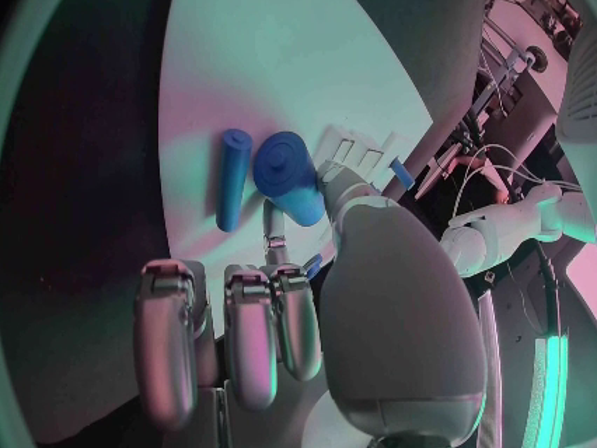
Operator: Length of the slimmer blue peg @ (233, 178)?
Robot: 5.0 centimetres.
